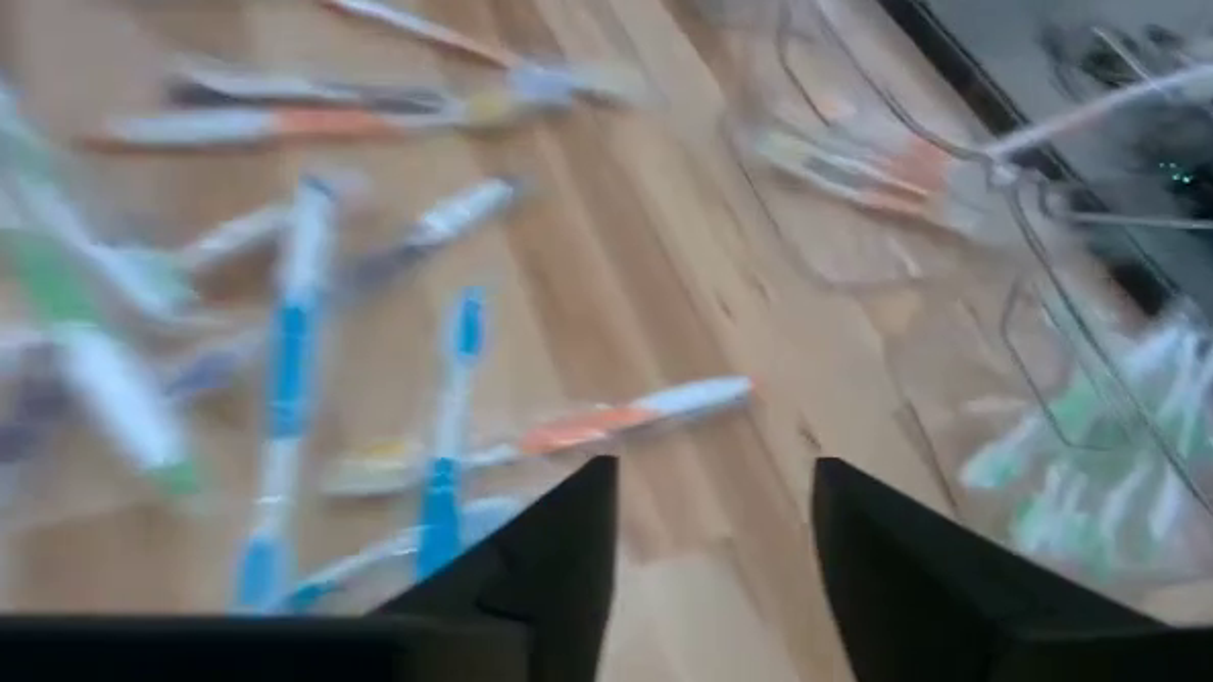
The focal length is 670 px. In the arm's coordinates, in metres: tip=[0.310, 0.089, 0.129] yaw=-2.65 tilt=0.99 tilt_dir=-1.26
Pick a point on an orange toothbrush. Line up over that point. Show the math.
Orange toothbrush: pixel (611, 425)
Spot straight below the gripper: (571, 656)
Error right in the image ≈ 0.010 m
Error up in the image ≈ 0.091 m
Image right, in the arm's axes = (cos(yaw), sin(yaw)) = (cos(-2.65), sin(-2.65)) = (-0.882, -0.472)
Image up, in the arm's axes = (-sin(yaw), cos(yaw)) = (0.472, -0.882)
Move = error right × image right + error up × image up = 0.010 × (-0.882, -0.472) + 0.091 × (0.472, -0.882) = (0.034, -0.085) m
Target = tip + move = (0.310, 0.089) + (0.034, -0.085) = (0.344, 0.004) m
Length of the move = √(0.034² + (-0.085)²) = 0.092 m
Lined up before the move (within 0.02 m)? 0.092 ≥ 0.02, so no
